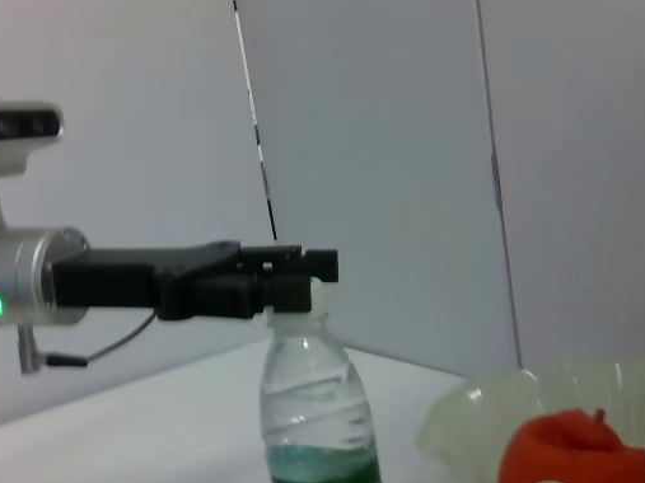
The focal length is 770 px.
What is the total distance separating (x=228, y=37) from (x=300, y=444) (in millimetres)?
652

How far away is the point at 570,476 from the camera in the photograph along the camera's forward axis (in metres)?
0.42

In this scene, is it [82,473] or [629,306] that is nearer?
[629,306]

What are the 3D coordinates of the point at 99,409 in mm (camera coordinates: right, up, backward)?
(-238, -181, -822)

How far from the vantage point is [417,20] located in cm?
68.6

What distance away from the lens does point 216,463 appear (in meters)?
0.63

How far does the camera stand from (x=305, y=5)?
81.8 cm

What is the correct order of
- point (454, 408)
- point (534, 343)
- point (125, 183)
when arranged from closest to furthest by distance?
point (454, 408)
point (534, 343)
point (125, 183)

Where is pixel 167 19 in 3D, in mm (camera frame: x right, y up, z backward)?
(-177, 253, -892)

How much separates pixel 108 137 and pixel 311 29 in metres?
0.26

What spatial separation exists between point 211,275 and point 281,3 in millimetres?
522

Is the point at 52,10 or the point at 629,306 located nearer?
the point at 629,306

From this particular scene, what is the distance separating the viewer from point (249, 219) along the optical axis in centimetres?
96.3

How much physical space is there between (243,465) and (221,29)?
53.3 centimetres

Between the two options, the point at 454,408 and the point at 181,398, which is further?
the point at 181,398

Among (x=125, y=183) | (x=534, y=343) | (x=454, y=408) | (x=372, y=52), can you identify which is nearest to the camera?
(x=454, y=408)

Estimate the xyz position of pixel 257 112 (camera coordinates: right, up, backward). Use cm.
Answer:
(-7.9, 15.8, -94.7)

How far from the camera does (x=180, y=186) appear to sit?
2.998 ft

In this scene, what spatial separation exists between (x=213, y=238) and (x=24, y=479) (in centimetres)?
37.0

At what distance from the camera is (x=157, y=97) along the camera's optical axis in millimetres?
892

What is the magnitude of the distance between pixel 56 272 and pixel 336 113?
0.45m

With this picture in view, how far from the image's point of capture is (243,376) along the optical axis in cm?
85.7

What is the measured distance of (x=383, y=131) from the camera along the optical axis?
2.482 ft
